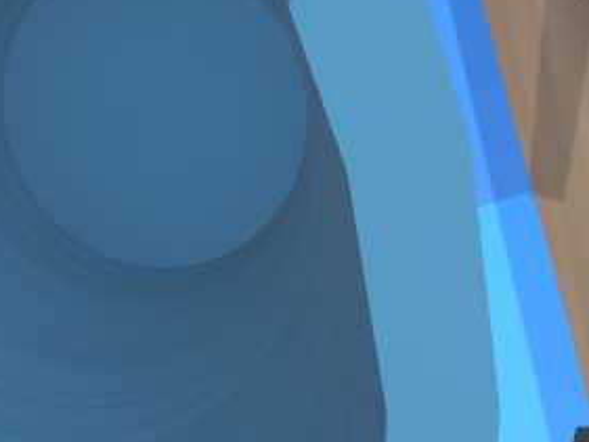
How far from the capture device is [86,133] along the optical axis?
12.7 cm

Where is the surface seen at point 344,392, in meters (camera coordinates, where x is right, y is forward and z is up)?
(0.002, 0.036, -0.009)

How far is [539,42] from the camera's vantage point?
4.72 inches

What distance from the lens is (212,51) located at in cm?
12.1

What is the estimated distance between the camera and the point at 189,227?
0.13 meters

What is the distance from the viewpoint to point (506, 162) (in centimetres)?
12.4

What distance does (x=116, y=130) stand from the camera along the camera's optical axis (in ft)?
0.41

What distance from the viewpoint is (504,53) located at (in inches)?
4.75

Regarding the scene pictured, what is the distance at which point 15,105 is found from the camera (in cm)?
12.7

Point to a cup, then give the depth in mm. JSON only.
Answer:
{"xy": [22, 298], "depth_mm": 111}
